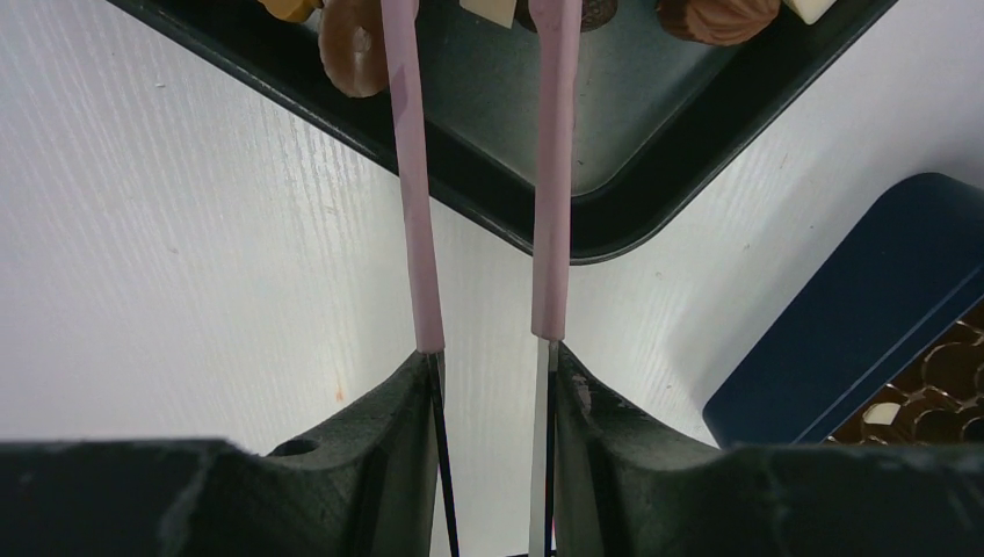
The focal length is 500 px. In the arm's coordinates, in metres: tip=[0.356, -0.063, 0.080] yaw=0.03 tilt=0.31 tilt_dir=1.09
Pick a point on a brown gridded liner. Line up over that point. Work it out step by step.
Brown gridded liner: at (896, 420)
Spot straight below the gripper: (467, 230)
Gap right in the image ≈ 0.234 m
Gap up in the image ≈ -0.126 m
Image right, in the arm's axes = (cos(yaw), sin(yaw)) = (cos(0.03), sin(0.03)) = (1.000, 0.030)
Image up, in the arm's axes = (-sin(yaw), cos(yaw)) = (-0.030, 1.000)
Move = gap right · image right + gap up · image up = 0.234 · (1.000, 0.030) + (-0.126) · (-0.030, 1.000) = (0.238, -0.119) m
New position = tip + move = (0.356, -0.063) + (0.238, -0.119) = (0.594, -0.182) m
Distance to move = √(0.238² + (-0.119)²) = 0.266 m
Lined up already (within 0.02 m)? 0.266 ≥ 0.02, so no
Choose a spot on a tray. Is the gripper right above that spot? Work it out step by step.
Tray: at (681, 99)
Spot straight below the gripper: (467, 230)
Gap right in the image ≈ 0.082 m
Gap up in the image ≈ 0.050 m
Image right, in the arm's axes = (cos(yaw), sin(yaw)) = (cos(0.03), sin(0.03)) = (1.000, 0.030)
Image up, in the arm's axes = (-sin(yaw), cos(yaw)) = (-0.030, 1.000)
Move = gap right · image right + gap up · image up = 0.082 · (1.000, 0.030) + 0.050 · (-0.030, 1.000) = (0.081, 0.052) m
New position = tip + move = (0.356, -0.063) + (0.081, 0.052) = (0.437, -0.011) m
Distance to move = √(0.081² + 0.052²) = 0.096 m
Lined up (within 0.02 m)? 0.096 ≥ 0.02, so no
